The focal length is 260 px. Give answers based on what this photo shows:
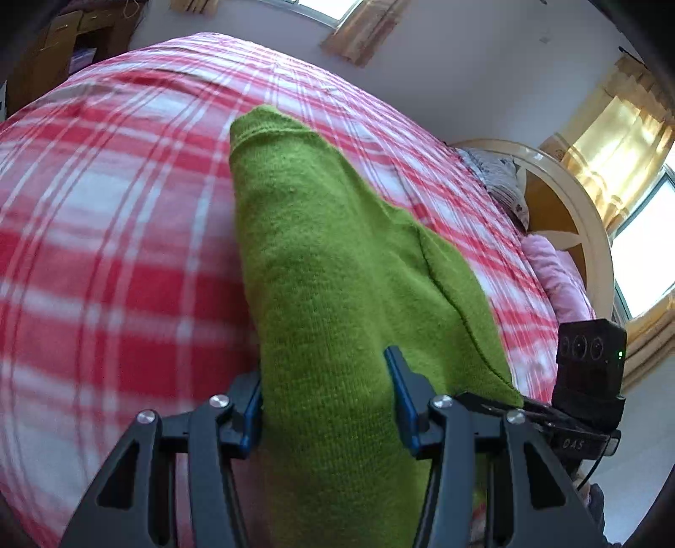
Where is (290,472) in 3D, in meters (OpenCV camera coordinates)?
(-0.015, 0.069, 0.077)

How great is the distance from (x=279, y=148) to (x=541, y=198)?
177.6 centimetres

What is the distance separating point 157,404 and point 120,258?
3.27 inches

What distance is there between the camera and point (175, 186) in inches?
6.17

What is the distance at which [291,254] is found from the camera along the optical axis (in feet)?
0.329

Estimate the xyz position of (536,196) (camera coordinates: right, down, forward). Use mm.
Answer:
(1322, -576, 1174)

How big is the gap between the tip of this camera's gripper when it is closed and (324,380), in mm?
44

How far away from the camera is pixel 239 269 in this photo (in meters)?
0.151

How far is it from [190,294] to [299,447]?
96mm

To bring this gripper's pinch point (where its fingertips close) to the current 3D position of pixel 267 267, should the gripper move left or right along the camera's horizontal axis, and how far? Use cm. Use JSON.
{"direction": "left", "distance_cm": 2.5}

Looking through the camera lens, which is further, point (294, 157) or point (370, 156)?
point (370, 156)

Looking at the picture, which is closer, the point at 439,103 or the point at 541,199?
the point at 541,199

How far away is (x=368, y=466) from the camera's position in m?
0.081

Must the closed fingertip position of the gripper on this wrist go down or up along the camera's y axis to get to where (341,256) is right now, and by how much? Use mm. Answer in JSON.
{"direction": "up", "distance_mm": 48}

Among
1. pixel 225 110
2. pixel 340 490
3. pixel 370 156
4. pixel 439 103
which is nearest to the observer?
pixel 340 490

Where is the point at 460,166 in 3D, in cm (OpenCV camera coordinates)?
(65.7, -60.3, 107.4)

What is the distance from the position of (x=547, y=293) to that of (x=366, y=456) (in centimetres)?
110.2

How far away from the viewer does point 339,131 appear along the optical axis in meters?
0.402

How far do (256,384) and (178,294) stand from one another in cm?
6.9

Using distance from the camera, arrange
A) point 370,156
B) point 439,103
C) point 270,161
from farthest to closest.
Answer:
point 439,103 → point 370,156 → point 270,161

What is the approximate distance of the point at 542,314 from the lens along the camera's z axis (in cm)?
57.0

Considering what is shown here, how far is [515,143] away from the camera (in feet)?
4.186

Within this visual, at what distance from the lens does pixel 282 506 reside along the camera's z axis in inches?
2.90

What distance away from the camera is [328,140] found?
349 mm

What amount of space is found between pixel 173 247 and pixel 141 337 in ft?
0.197

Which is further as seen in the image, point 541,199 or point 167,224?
point 541,199

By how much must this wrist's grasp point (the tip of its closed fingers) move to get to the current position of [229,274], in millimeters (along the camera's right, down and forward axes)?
(-59, -42, 15)
